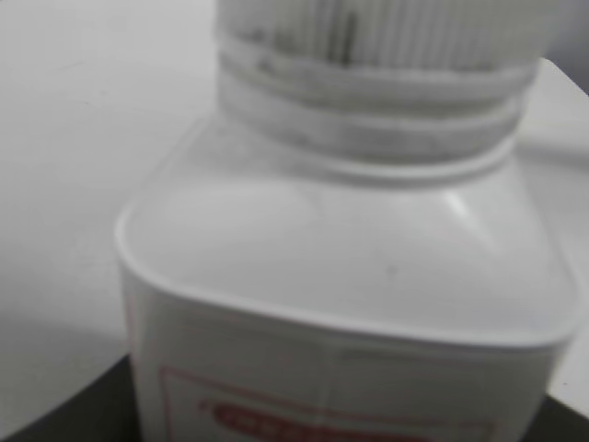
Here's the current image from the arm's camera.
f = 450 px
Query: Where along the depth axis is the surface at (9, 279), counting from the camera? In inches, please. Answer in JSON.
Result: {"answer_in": 6.6}
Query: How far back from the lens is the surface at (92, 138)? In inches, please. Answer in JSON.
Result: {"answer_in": 9.5}
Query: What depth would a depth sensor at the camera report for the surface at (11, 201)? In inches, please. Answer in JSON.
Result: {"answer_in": 7.8}
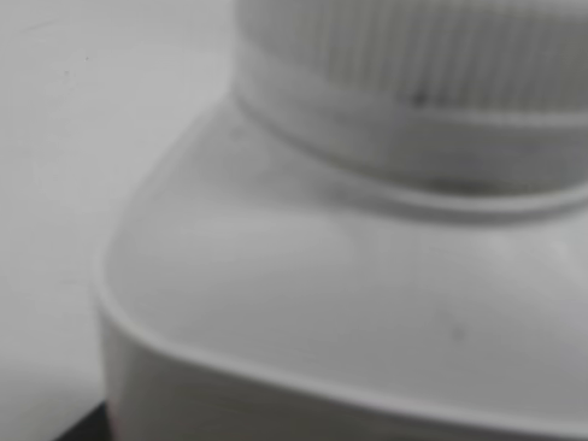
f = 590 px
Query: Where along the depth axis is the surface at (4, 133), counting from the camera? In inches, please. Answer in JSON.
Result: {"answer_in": 9.5}
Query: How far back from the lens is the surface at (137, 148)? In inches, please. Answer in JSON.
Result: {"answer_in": 9.7}
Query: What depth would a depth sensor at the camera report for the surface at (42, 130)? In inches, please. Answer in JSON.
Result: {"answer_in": 9.7}
